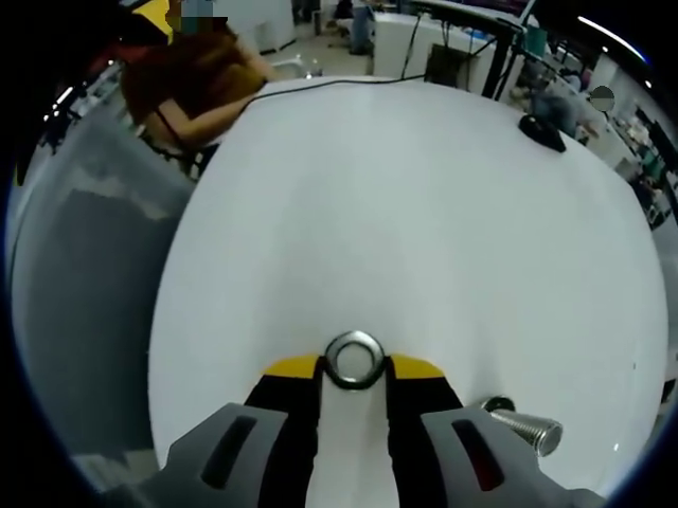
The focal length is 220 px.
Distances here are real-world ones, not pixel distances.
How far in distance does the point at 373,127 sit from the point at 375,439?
0.261m

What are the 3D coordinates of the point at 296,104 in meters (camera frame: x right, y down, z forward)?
(-0.064, -0.196, 0.232)

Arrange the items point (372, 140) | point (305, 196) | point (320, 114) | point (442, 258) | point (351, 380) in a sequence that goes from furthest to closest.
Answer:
point (320, 114)
point (372, 140)
point (305, 196)
point (442, 258)
point (351, 380)

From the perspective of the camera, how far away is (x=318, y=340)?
12.4 cm

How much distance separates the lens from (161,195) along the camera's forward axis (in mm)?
166

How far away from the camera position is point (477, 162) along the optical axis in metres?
0.184

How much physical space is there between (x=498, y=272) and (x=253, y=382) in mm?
180

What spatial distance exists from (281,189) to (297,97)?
0.176 metres

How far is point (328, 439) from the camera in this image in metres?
0.098

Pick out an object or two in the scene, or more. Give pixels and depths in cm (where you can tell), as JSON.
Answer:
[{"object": "washer", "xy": [331, 359], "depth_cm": 11.7}, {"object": "threaded bolt", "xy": [527, 430]}]

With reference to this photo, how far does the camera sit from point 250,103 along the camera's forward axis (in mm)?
246

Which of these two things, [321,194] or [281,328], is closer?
[281,328]

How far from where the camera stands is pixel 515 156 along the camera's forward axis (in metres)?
0.194

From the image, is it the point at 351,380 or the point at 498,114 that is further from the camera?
the point at 498,114

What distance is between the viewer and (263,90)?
26.5 cm

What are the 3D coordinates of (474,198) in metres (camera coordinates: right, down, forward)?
(0.108, -0.051, 0.164)

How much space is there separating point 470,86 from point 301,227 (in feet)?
7.015

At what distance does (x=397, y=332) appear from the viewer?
124 millimetres
